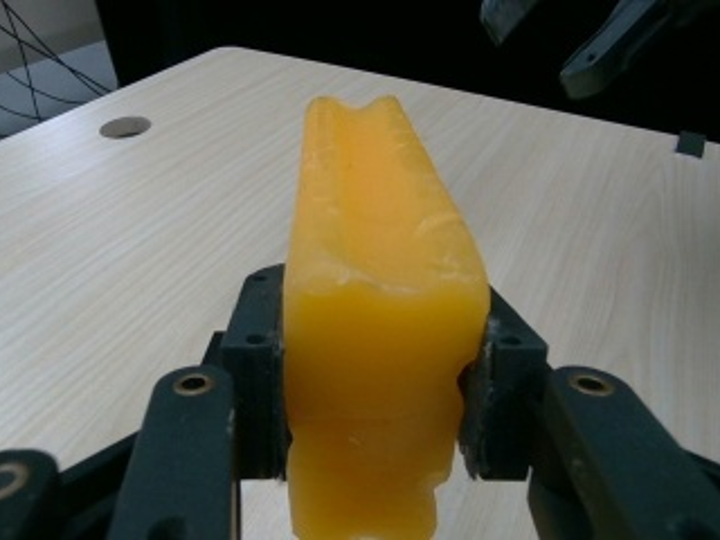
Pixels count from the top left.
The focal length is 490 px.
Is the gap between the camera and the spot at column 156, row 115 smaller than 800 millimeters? yep
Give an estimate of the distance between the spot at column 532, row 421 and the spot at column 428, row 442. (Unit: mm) 18 millimeters
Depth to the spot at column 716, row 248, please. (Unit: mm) 354 millimeters
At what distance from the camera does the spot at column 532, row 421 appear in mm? 78 millimeters
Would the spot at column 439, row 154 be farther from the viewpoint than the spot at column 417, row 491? yep
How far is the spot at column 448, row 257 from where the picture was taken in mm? 79 millimeters
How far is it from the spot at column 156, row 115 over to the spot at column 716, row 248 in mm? 497 millimeters
